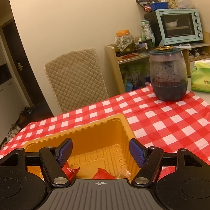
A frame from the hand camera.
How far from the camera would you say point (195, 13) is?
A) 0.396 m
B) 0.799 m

B

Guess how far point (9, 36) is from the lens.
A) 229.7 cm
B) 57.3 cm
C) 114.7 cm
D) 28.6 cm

A

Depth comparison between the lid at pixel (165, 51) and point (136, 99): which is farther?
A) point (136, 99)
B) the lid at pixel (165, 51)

A

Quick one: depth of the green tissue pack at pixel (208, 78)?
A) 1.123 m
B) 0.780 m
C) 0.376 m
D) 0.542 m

C

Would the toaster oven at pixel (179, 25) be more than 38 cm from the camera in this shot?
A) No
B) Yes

B

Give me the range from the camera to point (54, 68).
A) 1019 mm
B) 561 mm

A

